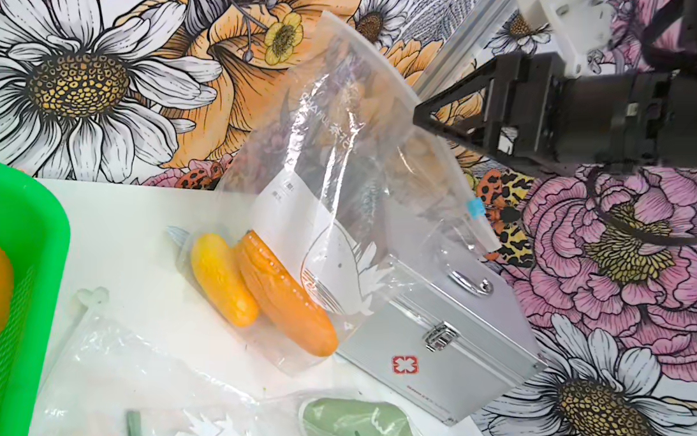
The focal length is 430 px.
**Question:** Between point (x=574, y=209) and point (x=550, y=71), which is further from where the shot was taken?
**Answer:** point (x=574, y=209)

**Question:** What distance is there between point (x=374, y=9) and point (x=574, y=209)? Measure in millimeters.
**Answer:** 397

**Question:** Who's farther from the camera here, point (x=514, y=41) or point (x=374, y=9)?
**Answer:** point (x=514, y=41)

